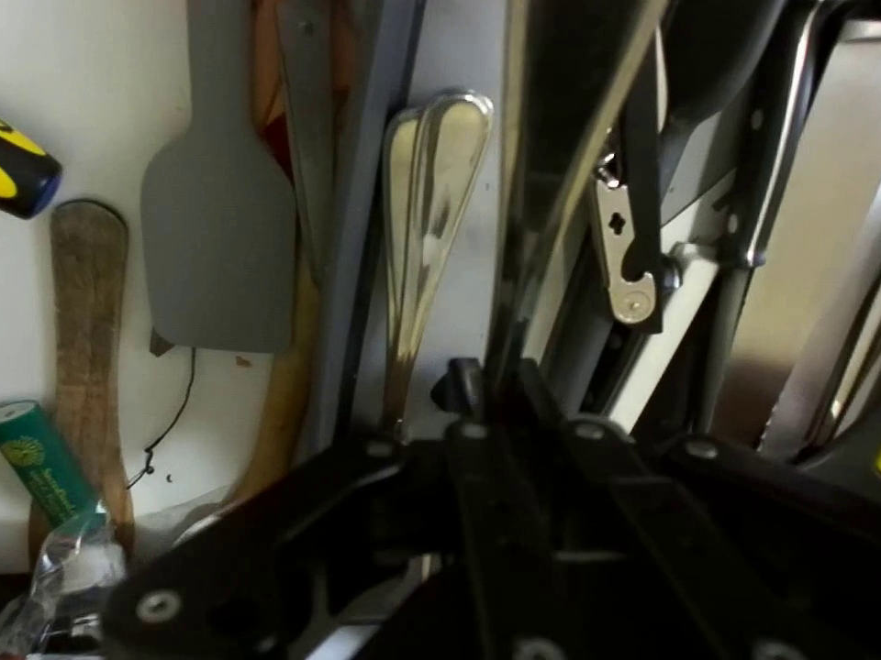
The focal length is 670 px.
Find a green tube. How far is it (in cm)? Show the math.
Location: (17, 424)
Edge pixels: (4, 406), (78, 513)
Size in pixels = √((78 - 4)² + (513 - 406)²) = 130 px
True size ≈ 5.7 cm
Depth = focal length · true size / size in pixels = 670 · 5.7 / 130 = 29.4 cm
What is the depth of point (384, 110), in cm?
20.8
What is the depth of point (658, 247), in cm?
24.3
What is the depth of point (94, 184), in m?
0.237
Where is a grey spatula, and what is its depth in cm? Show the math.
Location: (217, 191)
Edge pixels: (144, 176), (284, 176)
Size in pixels = 284 - 144 = 140 px
True size ≈ 4.7 cm
Depth = focal length · true size / size in pixels = 670 · 4.7 / 140 = 22.5 cm
